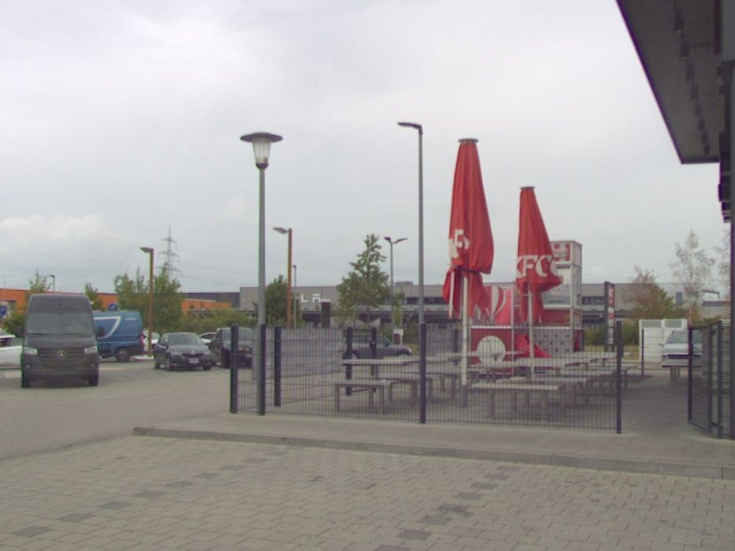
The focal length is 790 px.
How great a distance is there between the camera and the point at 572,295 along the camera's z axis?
21911mm

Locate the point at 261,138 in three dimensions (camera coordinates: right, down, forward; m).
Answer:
(-1.55, -1.96, 11.68)

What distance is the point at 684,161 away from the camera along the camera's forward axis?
2250 cm

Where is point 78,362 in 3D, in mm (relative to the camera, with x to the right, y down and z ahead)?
(-7745, 2289, 21196)

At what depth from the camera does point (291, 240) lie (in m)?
35.1

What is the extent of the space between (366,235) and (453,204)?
2718 centimetres

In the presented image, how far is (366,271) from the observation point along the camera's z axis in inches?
1550

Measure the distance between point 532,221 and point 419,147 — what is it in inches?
126

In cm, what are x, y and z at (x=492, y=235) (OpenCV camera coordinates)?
(203, -63, 1274)

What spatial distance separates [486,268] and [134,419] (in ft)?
19.5

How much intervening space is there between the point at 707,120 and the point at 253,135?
1169cm

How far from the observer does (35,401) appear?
55.7 feet

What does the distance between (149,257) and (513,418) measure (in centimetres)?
3613

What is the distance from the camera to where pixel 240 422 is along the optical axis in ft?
33.3

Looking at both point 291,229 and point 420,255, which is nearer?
point 420,255

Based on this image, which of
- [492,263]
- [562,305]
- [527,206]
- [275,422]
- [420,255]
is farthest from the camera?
[562,305]

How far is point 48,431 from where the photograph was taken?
10485mm

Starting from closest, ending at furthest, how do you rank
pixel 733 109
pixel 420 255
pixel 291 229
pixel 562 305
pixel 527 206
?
1. pixel 733 109
2. pixel 527 206
3. pixel 420 255
4. pixel 562 305
5. pixel 291 229

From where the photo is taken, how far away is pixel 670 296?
6540 centimetres

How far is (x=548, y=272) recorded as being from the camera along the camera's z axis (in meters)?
16.4

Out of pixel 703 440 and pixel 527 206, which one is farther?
pixel 527 206

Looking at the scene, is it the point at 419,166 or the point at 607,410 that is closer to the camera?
the point at 607,410

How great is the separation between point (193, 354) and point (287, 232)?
7744mm
